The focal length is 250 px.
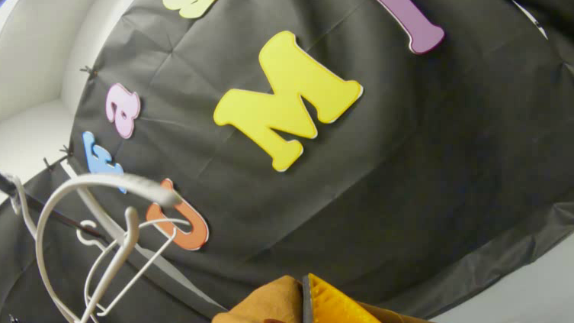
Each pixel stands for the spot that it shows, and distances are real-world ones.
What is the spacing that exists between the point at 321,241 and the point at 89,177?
69.2 cm

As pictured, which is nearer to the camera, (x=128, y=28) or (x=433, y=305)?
(x=128, y=28)

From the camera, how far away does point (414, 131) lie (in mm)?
559

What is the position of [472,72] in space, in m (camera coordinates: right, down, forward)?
(0.484, -0.282, 0.467)

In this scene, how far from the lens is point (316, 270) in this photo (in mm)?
757

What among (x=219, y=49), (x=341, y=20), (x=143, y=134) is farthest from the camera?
(x=143, y=134)

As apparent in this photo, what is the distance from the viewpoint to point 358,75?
0.537m

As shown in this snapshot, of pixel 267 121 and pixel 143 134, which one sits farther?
pixel 143 134

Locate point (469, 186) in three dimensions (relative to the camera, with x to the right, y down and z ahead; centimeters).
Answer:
(55.4, 7.4, 58.7)

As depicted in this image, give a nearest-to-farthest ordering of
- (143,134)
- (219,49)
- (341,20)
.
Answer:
(341,20) → (219,49) → (143,134)

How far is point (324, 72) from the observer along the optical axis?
1.808 ft

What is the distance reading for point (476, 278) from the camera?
681 mm

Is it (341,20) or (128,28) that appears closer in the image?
(341,20)

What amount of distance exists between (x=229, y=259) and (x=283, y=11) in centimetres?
91.3

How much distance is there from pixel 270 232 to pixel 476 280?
913 mm

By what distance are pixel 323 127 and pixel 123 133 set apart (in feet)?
2.309

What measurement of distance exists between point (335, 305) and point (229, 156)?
0.621 metres

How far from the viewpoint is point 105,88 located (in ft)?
2.345

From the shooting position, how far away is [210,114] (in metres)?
0.651

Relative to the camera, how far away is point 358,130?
57.9 centimetres

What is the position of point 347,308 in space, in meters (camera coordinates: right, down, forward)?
(0.028, 0.075, 0.090)

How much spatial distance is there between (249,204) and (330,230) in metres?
0.257

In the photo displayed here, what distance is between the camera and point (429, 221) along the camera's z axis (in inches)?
25.32
